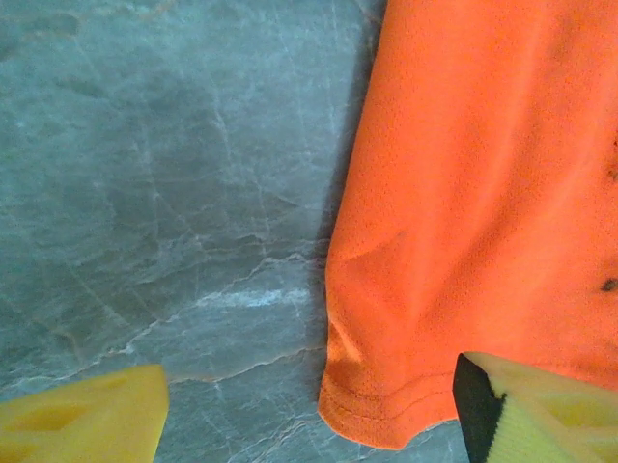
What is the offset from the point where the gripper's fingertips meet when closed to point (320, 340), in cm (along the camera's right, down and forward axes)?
(0.5, 0.4, 4.3)

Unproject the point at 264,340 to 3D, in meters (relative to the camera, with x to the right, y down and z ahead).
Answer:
(-0.014, 0.037, 0.129)

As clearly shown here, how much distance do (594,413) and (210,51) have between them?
116 millimetres

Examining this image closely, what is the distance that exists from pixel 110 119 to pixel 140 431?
0.244 ft

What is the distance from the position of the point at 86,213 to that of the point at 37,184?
0.042 ft

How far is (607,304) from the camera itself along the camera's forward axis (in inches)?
6.86

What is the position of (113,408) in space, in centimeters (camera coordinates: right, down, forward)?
(-3.6, 3.3, 7.0)

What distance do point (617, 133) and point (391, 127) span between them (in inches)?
3.90

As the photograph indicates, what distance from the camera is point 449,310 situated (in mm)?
144

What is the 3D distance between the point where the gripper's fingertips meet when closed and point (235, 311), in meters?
0.04

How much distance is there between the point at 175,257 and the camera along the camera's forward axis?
11.0 centimetres

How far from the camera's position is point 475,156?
131 millimetres

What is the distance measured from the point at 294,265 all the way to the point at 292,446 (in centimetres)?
7.5

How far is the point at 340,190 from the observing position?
0.12m

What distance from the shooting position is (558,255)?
0.505ft

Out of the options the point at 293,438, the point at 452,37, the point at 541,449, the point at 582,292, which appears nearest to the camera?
the point at 541,449

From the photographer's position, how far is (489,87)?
12.4cm

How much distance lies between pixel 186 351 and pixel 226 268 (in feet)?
0.10

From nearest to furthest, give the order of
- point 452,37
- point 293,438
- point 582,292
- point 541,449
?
1. point 541,449
2. point 452,37
3. point 293,438
4. point 582,292

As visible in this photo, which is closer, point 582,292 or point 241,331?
point 241,331

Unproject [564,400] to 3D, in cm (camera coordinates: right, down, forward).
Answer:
(4.8, 3.1, 7.0)

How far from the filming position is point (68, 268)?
10.1 cm

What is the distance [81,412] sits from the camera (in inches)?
2.71

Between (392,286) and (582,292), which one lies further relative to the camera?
(582,292)

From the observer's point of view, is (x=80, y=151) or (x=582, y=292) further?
(x=582, y=292)

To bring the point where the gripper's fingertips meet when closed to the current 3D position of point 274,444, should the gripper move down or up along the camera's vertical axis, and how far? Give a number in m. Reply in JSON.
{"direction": "down", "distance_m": 0.045}

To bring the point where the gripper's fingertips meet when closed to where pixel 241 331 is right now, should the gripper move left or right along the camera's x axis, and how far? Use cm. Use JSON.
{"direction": "left", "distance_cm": 2.2}
